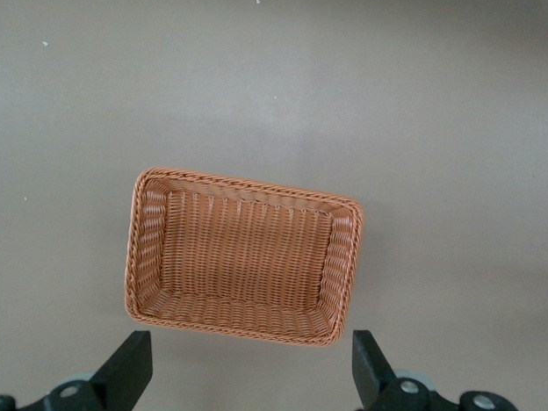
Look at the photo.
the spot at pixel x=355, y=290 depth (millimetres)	592
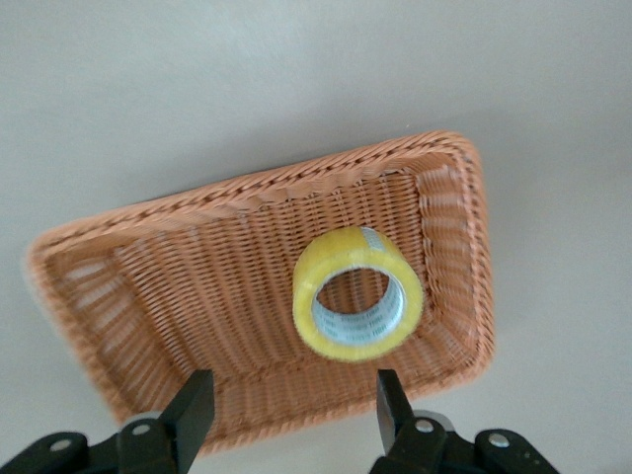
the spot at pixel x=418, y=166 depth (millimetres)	328
